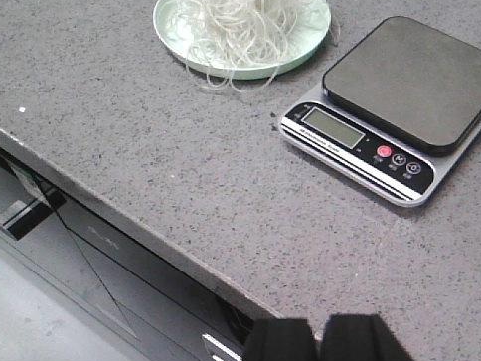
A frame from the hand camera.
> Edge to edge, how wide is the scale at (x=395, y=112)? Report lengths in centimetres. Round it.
14 centimetres
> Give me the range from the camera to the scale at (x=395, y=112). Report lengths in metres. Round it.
0.42 metres
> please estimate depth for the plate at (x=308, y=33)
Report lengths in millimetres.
515 millimetres
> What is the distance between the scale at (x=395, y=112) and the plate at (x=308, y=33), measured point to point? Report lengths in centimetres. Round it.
16 centimetres
